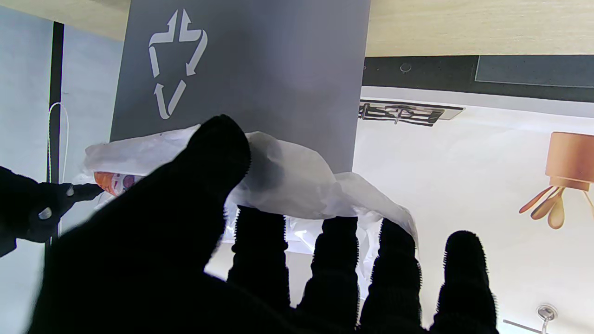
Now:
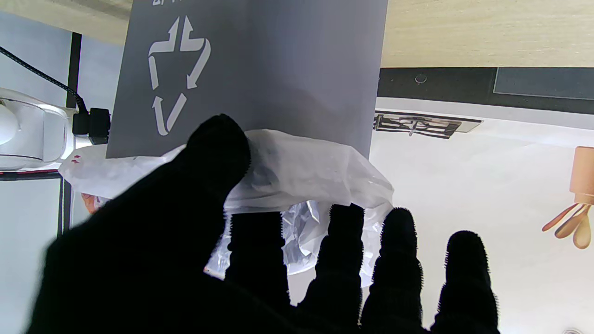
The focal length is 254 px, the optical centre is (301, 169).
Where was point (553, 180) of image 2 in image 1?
[530, 165]
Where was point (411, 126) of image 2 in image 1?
[396, 114]
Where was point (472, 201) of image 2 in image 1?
[454, 186]
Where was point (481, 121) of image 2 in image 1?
[463, 109]
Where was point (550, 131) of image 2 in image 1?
[527, 118]
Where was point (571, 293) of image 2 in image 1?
[545, 271]
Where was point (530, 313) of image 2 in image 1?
[507, 291]
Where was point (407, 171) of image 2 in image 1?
[393, 159]
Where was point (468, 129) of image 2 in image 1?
[450, 117]
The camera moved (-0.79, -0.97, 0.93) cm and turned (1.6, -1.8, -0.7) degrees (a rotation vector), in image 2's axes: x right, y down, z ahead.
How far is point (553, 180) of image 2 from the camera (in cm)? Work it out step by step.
In image 1: (530, 165)
Lens distortion: small
With the camera's turn undone = (530, 165) rotated by (-1.6, 1.8, 0.7) degrees = (545, 175)
Parallax in x = 545 − 553 = -8 px, too small to triangulate
Estimated depth ≈ 43.5 cm
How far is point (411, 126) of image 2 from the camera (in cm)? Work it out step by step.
In image 1: (396, 114)
Lens distortion: small
With the camera's turn undone = (396, 114) rotated by (-1.6, 1.8, 0.7) degrees = (405, 122)
Parallax in x = 405 − 411 = -6 px, too small to triangulate
Estimated depth ≈ 54.1 cm
